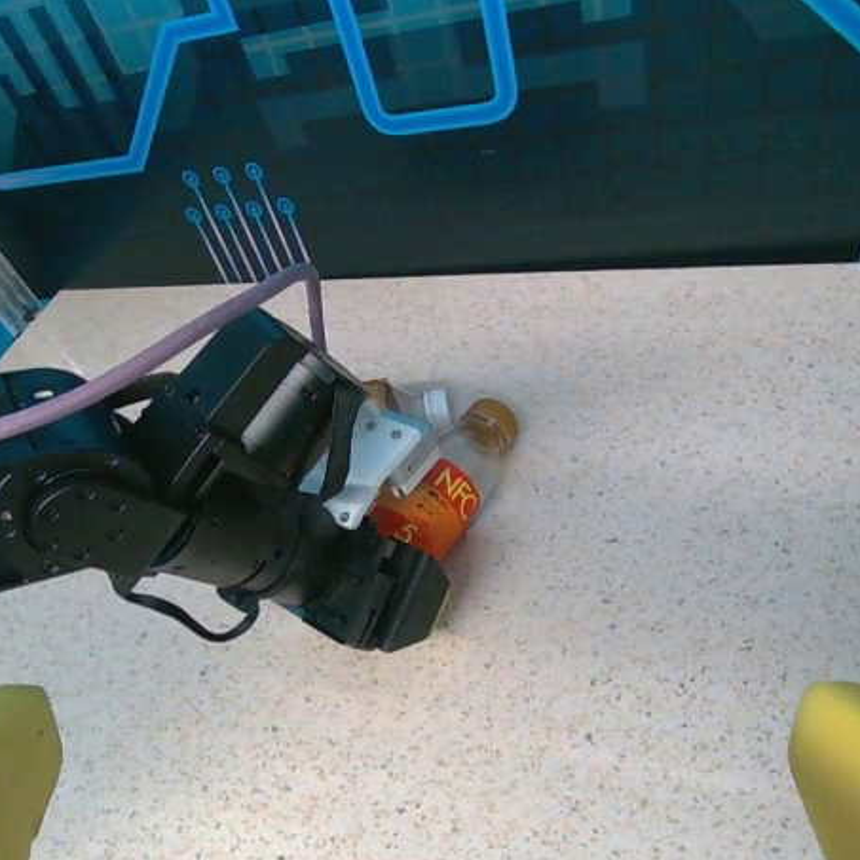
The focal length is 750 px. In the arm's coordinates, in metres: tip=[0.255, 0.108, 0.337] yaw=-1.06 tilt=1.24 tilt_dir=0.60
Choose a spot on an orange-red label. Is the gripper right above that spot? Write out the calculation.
Orange-red label: at (435, 513)
Where the gripper would land: below the image
Gap right in the image ≈ -0.060 m
Gap up in the image ≈ 0.258 m
Image right, in the arm's axes = (cos(yaw), sin(yaw)) = (cos(-1.06), sin(-1.06)) = (0.489, -0.872)
Image up, in the arm's axes = (-sin(yaw), cos(yaw)) = (0.872, 0.489)
Move = gap right × image right + gap up × image up = -0.060 × (0.489, -0.872) + 0.258 × (0.872, 0.489) = (0.196, 0.178) m
New position = tip + move = (0.255, 0.108) + (0.196, 0.178) = (0.451, 0.286) m
Length of the move = √(0.196² + 0.178²) = 0.265 m
Lined up (within 0.02 m)? 0.265 ≥ 0.02, so no
